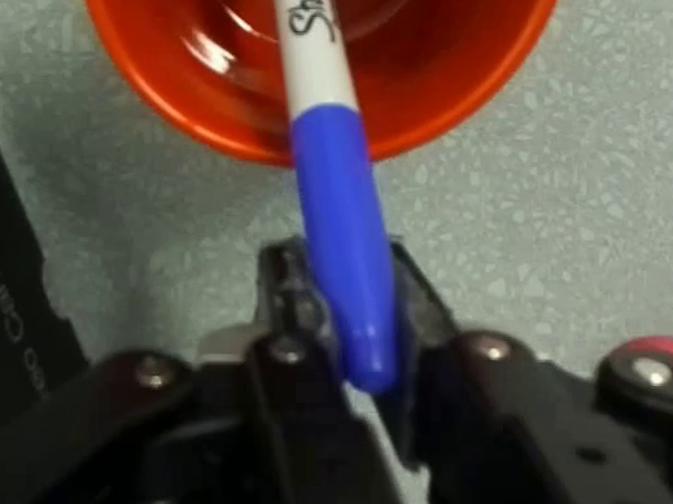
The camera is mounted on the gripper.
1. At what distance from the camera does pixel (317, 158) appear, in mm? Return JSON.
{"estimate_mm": 164}
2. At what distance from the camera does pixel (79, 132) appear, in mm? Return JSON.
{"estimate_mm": 267}
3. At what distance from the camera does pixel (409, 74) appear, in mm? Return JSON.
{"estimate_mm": 211}
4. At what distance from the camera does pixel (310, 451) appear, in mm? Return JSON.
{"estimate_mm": 101}
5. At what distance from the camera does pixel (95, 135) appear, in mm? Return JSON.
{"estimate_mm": 267}
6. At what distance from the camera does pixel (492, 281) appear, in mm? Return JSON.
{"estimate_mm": 282}
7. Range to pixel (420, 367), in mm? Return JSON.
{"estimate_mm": 140}
